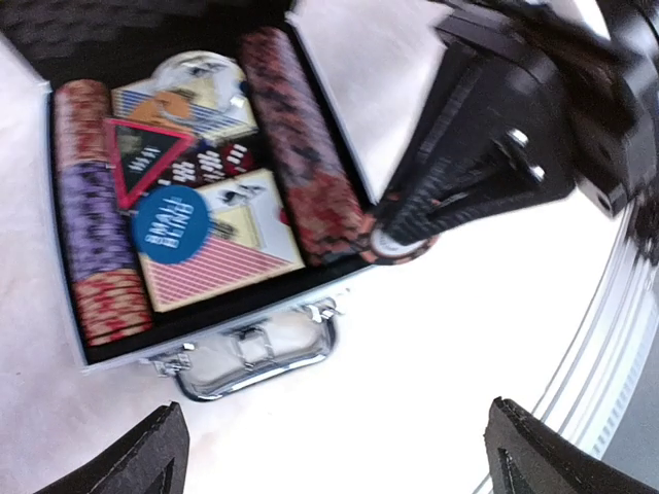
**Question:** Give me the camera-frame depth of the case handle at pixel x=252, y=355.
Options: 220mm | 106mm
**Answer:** 220mm

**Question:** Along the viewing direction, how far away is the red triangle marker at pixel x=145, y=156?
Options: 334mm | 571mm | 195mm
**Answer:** 195mm

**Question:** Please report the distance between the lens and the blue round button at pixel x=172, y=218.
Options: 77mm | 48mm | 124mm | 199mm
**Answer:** 199mm

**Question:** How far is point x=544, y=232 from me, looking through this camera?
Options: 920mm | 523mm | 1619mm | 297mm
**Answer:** 297mm

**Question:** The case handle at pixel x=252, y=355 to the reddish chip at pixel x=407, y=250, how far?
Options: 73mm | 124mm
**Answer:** 124mm

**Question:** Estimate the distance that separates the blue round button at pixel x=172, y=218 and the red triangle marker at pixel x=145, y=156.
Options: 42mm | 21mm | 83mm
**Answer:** 42mm

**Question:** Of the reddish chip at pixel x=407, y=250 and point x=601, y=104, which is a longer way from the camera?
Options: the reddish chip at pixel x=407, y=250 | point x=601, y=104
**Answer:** the reddish chip at pixel x=407, y=250

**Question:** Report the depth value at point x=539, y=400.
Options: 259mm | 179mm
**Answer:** 259mm

